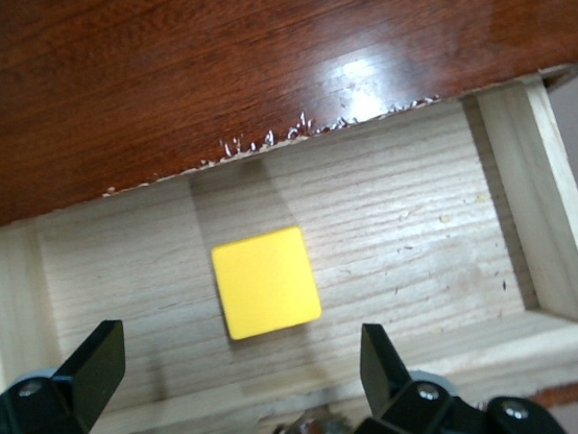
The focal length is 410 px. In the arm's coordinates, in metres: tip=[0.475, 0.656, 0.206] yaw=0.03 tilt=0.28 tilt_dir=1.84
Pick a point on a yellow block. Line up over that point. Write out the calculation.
Yellow block: pixel (264, 275)
Going straight down, the gripper lands at: (257, 315)
Error right in the picture ≈ 0.005 m
Error up in the picture ≈ 0.021 m
Picture right, in the arm's axes = (cos(yaw), sin(yaw)) = (cos(0.03), sin(0.03)) = (1.000, 0.030)
Picture up, in the arm's axes = (-sin(yaw), cos(yaw)) = (-0.030, 1.000)
Move = error right × picture right + error up × picture up = 0.005 × (1.000, 0.030) + 0.021 × (-0.030, 1.000) = (0.004, 0.021) m
New position = tip + move = (0.475, 0.656) + (0.004, 0.021) = (0.479, 0.677) m
Distance to move = √(0.004² + 0.021²) = 0.021 m
Lined up already (within 0.02 m)? 0.021 ≥ 0.02, so no
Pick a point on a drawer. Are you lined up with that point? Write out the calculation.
Drawer: pixel (440, 215)
Going straight down, the gripper lands at: (257, 315)
Error right in the picture ≈ 0.113 m
Error up in the picture ≈ 0.053 m
Picture right, in the arm's axes = (cos(yaw), sin(yaw)) = (cos(0.03), sin(0.03)) = (1.000, 0.030)
Picture up, in the arm's axes = (-sin(yaw), cos(yaw)) = (-0.030, 1.000)
Move = error right × picture right + error up × picture up = 0.113 × (1.000, 0.030) + 0.053 × (-0.030, 1.000) = (0.111, 0.056) m
New position = tip + move = (0.475, 0.656) + (0.111, 0.056) = (0.586, 0.712) m
Distance to move = √(0.111² + 0.056²) = 0.124 m
Lined up (within 0.02 m)? 0.124 ≥ 0.02, so no
